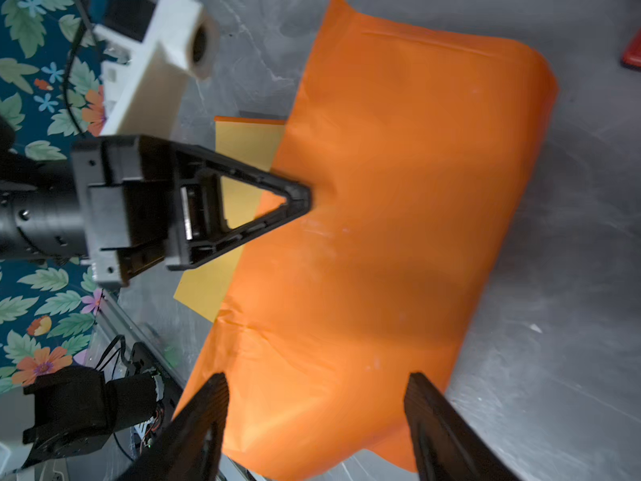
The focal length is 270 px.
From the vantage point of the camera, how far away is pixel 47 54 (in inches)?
18.23

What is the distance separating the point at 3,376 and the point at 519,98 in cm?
88.7

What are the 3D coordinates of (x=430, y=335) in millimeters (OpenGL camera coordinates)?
(62, -50, -155)

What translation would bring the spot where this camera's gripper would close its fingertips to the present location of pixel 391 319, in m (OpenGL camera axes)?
(0.043, 0.006, -0.059)

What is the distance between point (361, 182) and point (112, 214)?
4.92 inches

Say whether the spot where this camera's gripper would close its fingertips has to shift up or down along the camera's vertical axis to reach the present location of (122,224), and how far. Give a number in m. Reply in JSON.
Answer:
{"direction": "up", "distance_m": 0.054}

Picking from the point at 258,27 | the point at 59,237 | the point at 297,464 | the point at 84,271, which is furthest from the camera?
the point at 84,271

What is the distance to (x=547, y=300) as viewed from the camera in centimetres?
18.5

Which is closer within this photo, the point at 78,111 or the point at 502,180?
the point at 502,180

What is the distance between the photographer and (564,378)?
0.577ft

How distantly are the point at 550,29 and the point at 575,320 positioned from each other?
0.653 feet

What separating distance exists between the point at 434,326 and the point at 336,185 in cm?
9.4

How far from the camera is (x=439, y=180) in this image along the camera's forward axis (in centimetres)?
14.8

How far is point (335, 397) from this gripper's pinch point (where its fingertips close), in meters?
0.069

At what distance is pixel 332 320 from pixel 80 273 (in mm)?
679

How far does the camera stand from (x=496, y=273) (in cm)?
20.3

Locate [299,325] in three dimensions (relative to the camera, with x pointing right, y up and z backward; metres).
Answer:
(-0.012, -0.047, -0.161)

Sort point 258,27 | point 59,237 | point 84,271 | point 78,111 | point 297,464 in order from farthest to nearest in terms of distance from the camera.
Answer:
point 84,271 → point 78,111 → point 258,27 → point 297,464 → point 59,237

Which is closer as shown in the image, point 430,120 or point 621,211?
point 430,120

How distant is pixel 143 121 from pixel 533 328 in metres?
0.274

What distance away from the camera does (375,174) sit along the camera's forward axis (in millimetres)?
154

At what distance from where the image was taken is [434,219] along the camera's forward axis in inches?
5.91

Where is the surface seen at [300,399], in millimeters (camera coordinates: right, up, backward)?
(-11, -85, -156)

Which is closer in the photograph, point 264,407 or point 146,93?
point 146,93

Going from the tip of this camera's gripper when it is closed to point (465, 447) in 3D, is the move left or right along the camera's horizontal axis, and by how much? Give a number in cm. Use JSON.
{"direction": "right", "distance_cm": 3.5}

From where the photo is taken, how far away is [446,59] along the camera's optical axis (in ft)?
0.482

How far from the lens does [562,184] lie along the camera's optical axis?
7.36 inches
